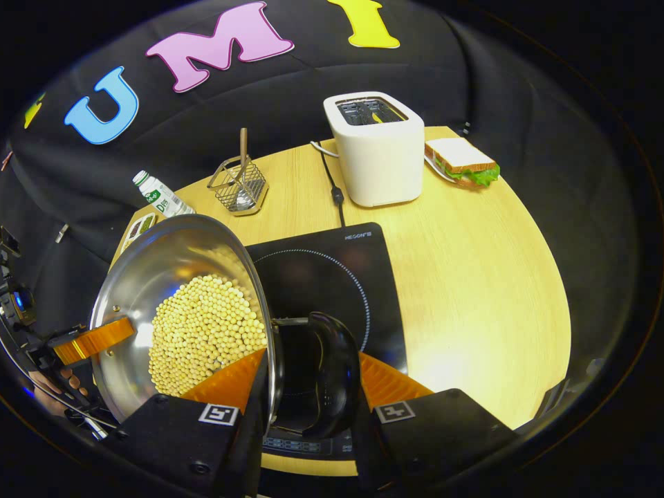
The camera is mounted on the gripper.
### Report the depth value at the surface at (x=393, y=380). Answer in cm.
9.0 centimeters.

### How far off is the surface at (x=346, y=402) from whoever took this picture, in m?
0.079 meters.

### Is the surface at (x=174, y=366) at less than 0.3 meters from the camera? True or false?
True.

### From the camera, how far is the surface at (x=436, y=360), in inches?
8.4 inches.

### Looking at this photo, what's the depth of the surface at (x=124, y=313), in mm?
174 millimeters.

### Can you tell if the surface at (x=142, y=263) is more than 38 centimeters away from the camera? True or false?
False.

